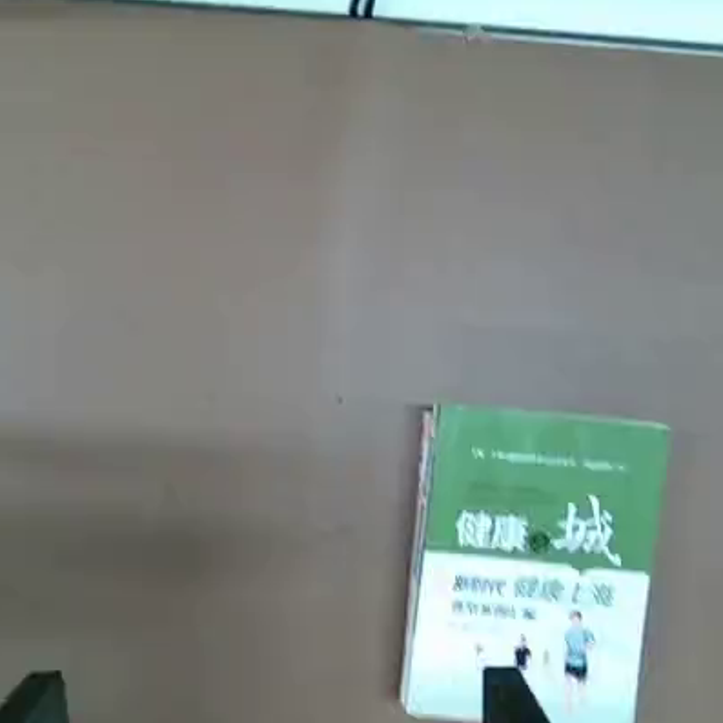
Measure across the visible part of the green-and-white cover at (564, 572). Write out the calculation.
Real size ≈ 17.7 cm
Opposite edges: (415, 556), (648, 582)
Size in pixels = √((648 − 415)² + (582 − 556)²) = 234 px
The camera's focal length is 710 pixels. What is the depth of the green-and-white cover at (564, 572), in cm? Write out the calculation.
Distance = focal length × real size ÷ size in pixels = 710 × 17.7 ÷ 234 = 53.7 cm
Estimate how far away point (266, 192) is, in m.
0.567
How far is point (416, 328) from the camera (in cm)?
56.8
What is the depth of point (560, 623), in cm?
53.3
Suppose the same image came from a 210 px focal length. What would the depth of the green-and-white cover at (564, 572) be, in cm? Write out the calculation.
Distance = focal length × real size ÷ size in pixels = 210 × 17.7 ÷ 234 = 15.9 cm
